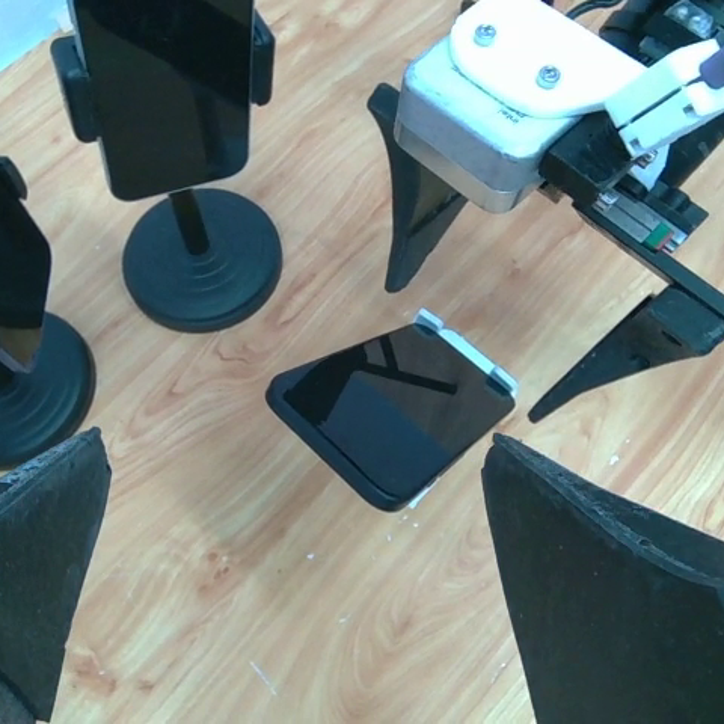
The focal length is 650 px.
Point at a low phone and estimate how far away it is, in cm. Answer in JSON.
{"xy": [394, 403], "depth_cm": 28.0}
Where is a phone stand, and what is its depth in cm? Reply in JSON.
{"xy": [3, 414], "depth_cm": 41.3}
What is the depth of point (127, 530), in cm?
39.8
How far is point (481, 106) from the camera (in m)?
0.160
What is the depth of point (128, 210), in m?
0.490
